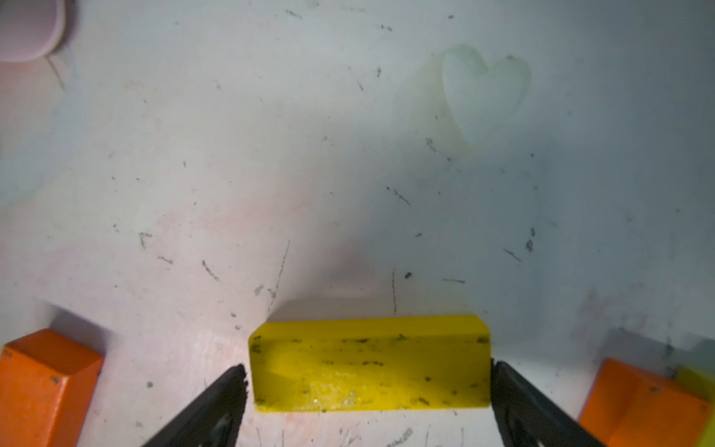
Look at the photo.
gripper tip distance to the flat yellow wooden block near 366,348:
0.014 m.
